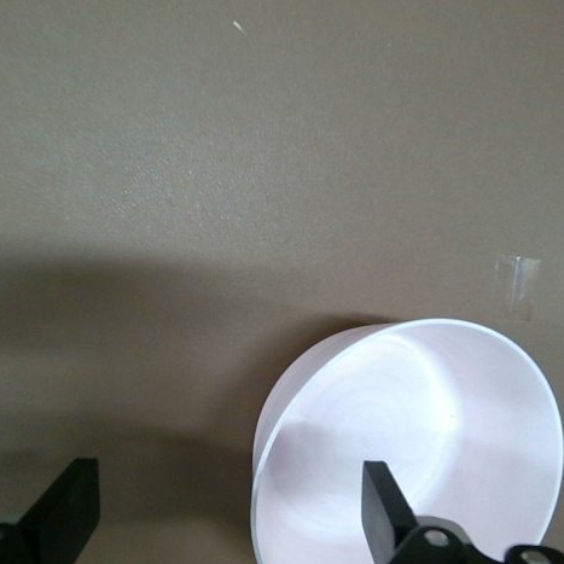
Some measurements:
From the fingertips, the distance to the white bowl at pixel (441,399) comes to 9.6 centimetres.
